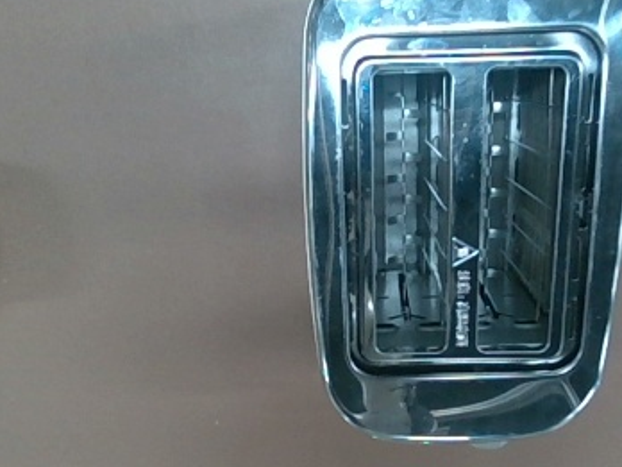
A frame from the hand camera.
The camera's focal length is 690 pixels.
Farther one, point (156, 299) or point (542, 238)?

point (156, 299)

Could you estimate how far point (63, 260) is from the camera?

0.55 m

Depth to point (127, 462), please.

0.58 m

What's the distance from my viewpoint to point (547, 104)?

0.34 m

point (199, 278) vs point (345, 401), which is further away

point (199, 278)

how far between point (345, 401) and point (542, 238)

0.14 m

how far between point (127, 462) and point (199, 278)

0.18 m

